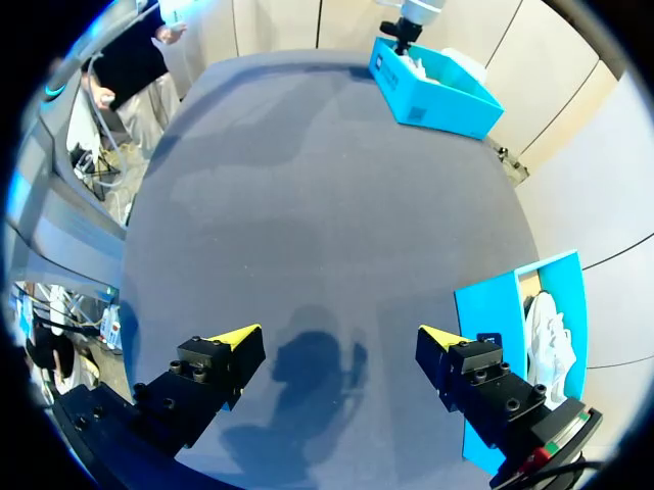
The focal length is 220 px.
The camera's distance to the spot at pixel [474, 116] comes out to 0.41m.
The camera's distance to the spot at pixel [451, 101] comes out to 0.37m.
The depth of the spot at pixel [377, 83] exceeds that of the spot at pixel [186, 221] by 0.19m.
